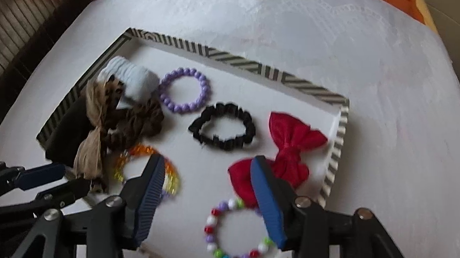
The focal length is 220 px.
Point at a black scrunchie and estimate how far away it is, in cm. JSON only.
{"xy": [220, 110], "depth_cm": 24.7}
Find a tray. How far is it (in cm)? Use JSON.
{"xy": [262, 89], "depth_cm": 26.1}
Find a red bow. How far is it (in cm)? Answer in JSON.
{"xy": [291, 136], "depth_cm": 20.8}
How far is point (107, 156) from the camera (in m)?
0.24
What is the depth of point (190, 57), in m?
0.30
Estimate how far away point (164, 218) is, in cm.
19.6
